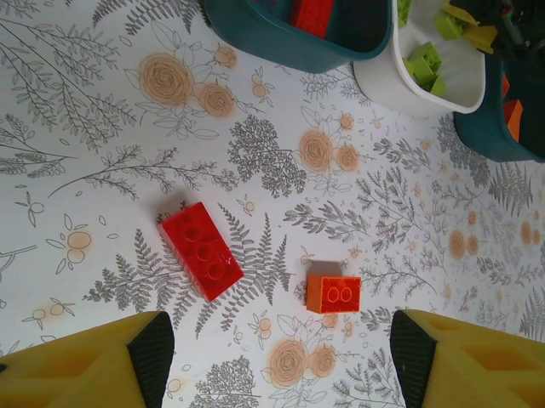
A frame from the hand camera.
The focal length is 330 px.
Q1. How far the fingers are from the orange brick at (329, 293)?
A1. 20.6 cm.

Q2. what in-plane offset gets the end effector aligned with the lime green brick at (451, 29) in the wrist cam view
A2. Right 18.8 cm, up 8.8 cm.

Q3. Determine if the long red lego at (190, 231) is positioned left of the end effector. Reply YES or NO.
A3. YES.

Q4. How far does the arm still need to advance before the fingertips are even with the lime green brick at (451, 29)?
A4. 33.4 cm.

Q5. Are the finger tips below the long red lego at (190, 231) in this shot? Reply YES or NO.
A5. YES.

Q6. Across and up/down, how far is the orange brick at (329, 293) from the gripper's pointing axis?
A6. Right 4.5 cm, down 12.5 cm.

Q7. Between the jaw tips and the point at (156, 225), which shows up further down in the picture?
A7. The jaw tips.

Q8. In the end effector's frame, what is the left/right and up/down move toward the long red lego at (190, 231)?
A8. Left 6.0 cm, down 4.4 cm.

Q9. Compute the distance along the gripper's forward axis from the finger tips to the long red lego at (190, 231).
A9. 12.6 cm.

